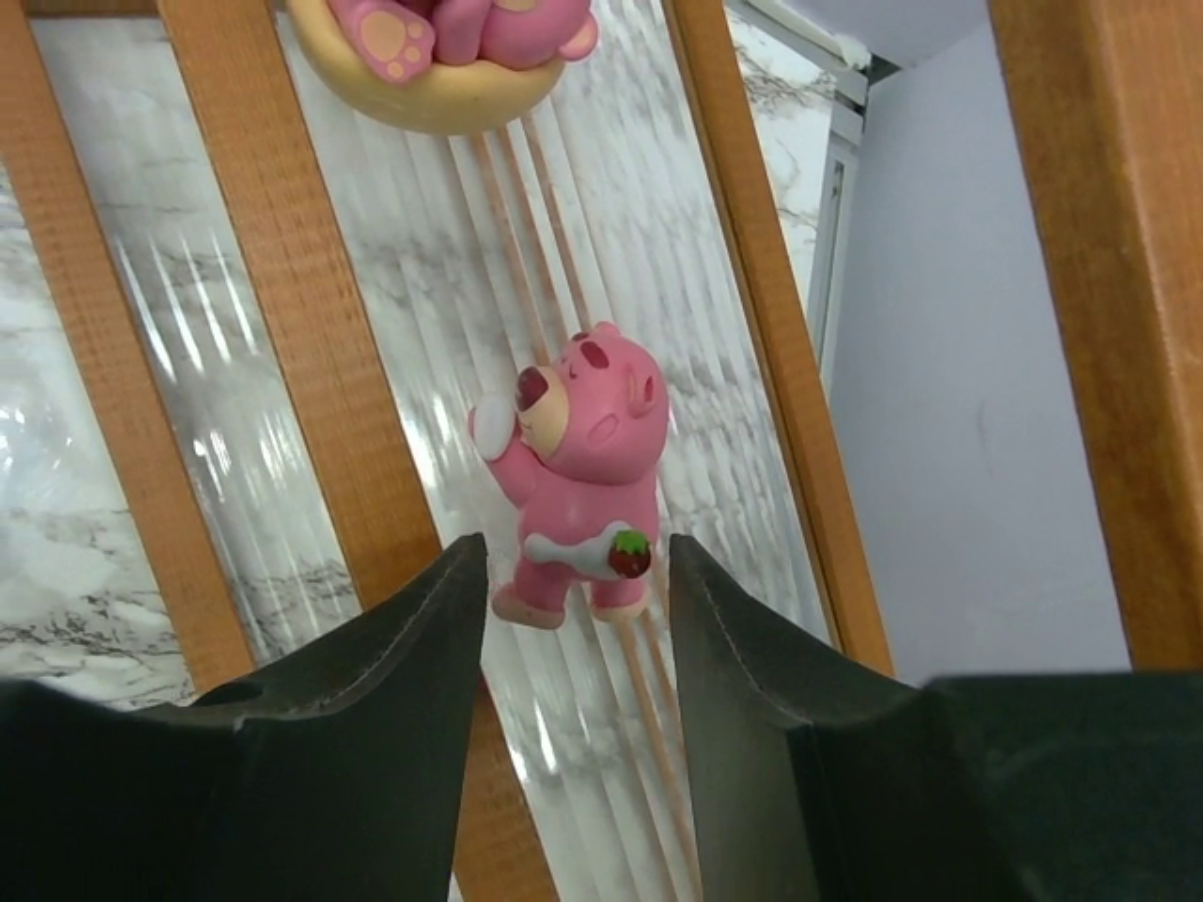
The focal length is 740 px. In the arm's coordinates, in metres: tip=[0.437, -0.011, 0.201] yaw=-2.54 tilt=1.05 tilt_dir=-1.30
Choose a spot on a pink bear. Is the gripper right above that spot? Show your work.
Pink bear: pixel (574, 472)
Going straight down, the gripper lands at: (576, 552)
Offset right in the image ≈ -0.001 m
Offset up in the image ≈ 0.016 m
Image right, in the arm's axes = (cos(yaw), sin(yaw)) = (cos(-2.54), sin(-2.54)) = (-0.824, -0.566)
Image up, in the arm's axes = (-sin(yaw), cos(yaw)) = (0.566, -0.824)
Move = offset right × image right + offset up × image up = -0.001 × (-0.824, -0.566) + 0.016 × (0.566, -0.824) = (0.010, -0.013) m
Target = tip + move = (0.437, -0.011) + (0.010, -0.013) = (0.447, -0.024) m
Distance to move = √(0.010² + (-0.013)²) = 0.016 m
Lined up (within 0.02 m)? 0.016 < 0.02, so yes
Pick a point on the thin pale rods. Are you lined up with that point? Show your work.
Thin pale rods: pixel (557, 220)
Going straight down, the gripper lands at: (576, 552)
Offset right in the image ≈ 0.080 m (measured in the arm's xy plane; from this camera angle, the point appears left of the landing spot)
Offset up in the image ≈ 0.149 m
Image right, in the arm's axes = (cos(yaw), sin(yaw)) = (cos(-2.54), sin(-2.54)) = (-0.824, -0.566)
Image up, in the arm's axes = (-sin(yaw), cos(yaw)) = (0.566, -0.824)
Move = offset right × image right + offset up × image up = 0.080 × (-0.824, -0.566) + 0.149 × (0.566, -0.824) = (0.018, -0.168) m
Target = tip + move = (0.437, -0.011) + (0.018, -0.168) = (0.455, -0.179) m
Distance to move = √(0.018² + (-0.168)²) = 0.169 m
Lined up (within 0.02 m)? 0.169 ≥ 0.02, so no
